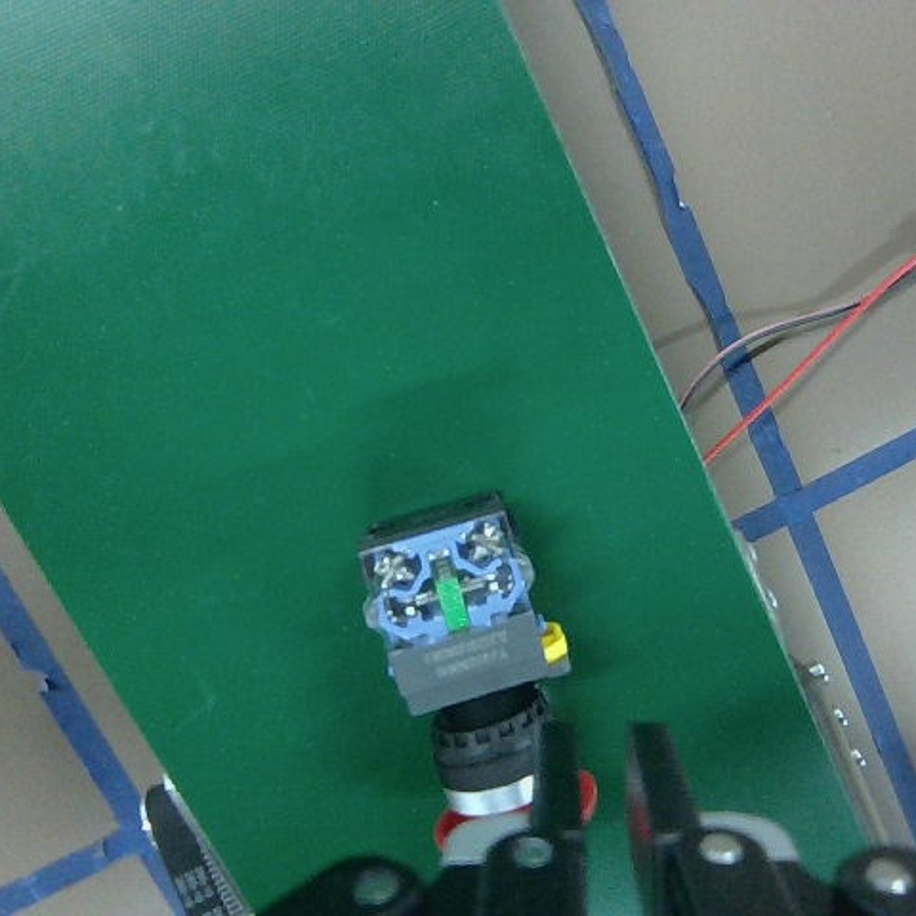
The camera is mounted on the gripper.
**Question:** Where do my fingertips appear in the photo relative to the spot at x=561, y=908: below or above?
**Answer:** Above

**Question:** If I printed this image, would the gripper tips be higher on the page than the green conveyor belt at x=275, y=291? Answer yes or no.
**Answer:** No

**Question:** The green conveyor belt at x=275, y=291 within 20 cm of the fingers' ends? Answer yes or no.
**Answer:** Yes

